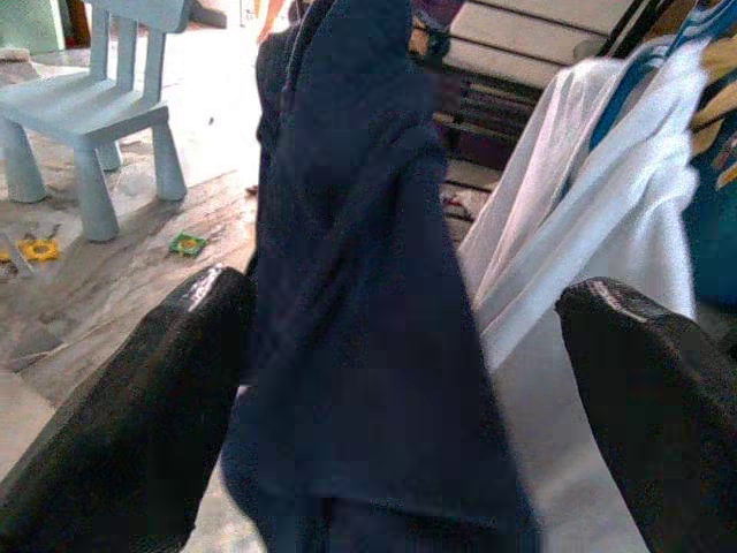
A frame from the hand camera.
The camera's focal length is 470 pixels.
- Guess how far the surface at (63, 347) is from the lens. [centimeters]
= 90.8
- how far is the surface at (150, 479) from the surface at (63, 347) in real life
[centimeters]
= 102.3
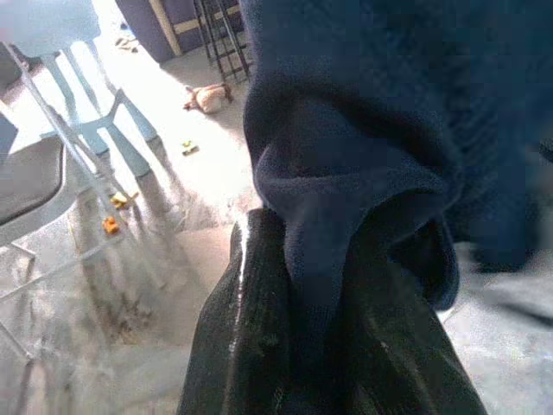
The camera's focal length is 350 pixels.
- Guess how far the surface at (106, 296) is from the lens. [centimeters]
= 103.3
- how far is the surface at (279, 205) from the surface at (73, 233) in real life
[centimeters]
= 139.3
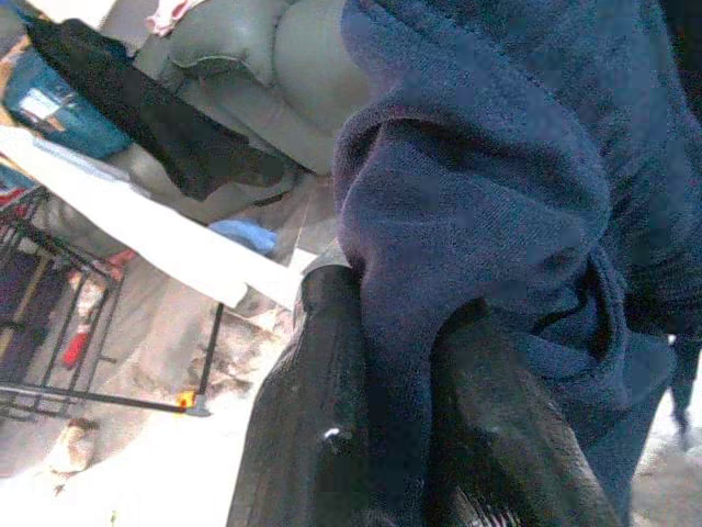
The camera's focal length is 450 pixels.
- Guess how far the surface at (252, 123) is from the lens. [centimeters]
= 110.3
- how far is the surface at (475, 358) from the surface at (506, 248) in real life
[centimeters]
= 1.8
